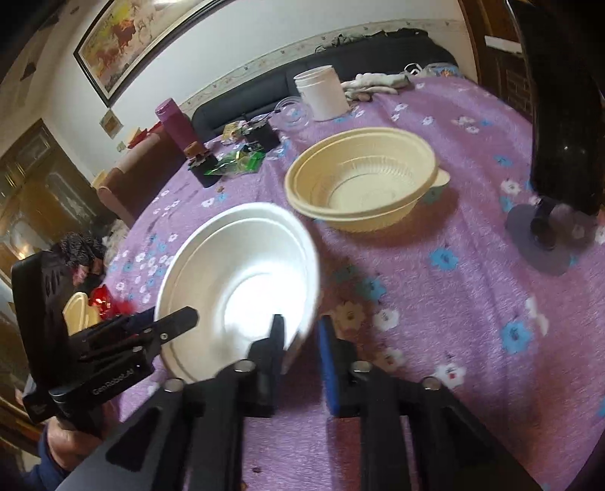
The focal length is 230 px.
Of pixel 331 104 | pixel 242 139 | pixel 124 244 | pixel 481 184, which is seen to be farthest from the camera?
pixel 242 139

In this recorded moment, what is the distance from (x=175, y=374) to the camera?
5.49 inches

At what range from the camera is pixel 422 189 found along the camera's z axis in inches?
5.90

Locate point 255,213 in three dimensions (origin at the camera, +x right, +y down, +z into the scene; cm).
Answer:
(-3.5, -3.8, 18.5)

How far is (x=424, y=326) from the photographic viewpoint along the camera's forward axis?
0.138 metres

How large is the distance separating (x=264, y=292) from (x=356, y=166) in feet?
0.603

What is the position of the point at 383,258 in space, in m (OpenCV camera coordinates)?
(0.070, -0.002, 0.182)

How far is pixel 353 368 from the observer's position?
77mm

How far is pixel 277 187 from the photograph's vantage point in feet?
0.977

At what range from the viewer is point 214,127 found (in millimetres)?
1395

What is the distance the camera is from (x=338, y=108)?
1.256 feet

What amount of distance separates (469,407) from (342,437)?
8.2cm

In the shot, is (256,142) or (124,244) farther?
(124,244)

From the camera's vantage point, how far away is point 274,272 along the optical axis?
0.194m

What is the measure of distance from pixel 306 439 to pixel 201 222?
329mm

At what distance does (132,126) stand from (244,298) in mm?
2566

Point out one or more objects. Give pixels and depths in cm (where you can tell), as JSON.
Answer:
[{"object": "black stand", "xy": [545, 234]}, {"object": "cream bowls", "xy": [359, 181], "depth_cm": 25.0}]

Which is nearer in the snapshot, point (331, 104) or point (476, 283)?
point (476, 283)
